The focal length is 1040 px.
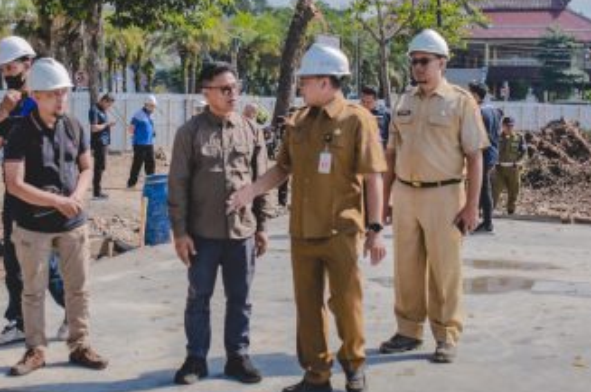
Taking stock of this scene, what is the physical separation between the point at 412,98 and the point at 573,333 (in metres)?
2.14

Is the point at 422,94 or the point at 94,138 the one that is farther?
the point at 94,138

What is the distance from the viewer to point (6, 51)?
6931 mm

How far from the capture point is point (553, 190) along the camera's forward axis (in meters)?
22.7

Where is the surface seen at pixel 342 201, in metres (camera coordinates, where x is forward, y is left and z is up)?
(5.77, -0.26, -0.03)

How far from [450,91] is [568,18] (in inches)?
2548

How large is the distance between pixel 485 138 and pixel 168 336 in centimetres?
258

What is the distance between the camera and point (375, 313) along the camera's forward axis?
837 centimetres

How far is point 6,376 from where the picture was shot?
20.4 ft

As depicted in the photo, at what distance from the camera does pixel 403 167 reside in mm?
7026

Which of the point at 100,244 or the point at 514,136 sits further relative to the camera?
the point at 514,136

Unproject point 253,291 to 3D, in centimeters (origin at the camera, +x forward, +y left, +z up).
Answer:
(921, 37, -84)

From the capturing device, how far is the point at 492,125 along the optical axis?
12383 mm

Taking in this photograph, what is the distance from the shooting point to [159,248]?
39.7 ft

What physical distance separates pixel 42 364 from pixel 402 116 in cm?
284

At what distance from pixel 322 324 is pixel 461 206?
1535 mm

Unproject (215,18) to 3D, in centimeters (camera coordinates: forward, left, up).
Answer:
(1804, 138, 309)

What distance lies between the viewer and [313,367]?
5839 millimetres

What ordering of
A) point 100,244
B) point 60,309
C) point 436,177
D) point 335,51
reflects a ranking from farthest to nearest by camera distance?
point 100,244, point 60,309, point 436,177, point 335,51

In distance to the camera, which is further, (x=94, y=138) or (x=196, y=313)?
(x=94, y=138)

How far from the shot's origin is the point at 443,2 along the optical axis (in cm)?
4248

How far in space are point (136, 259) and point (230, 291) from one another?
531 centimetres

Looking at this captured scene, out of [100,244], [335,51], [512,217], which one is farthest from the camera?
[512,217]
